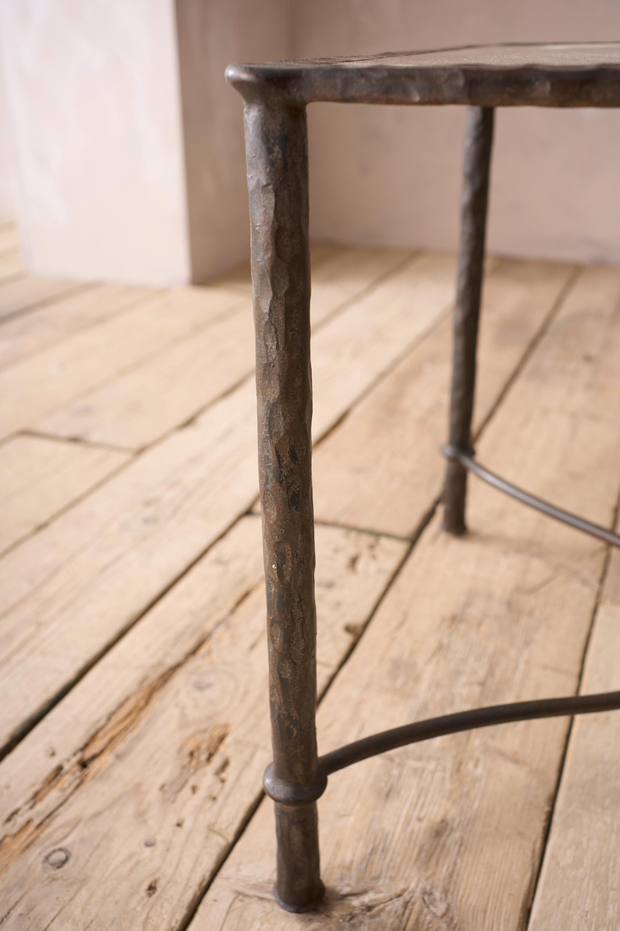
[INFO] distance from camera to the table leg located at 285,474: 657 mm
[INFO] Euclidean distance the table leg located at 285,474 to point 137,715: 256 mm
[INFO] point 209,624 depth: 915 mm
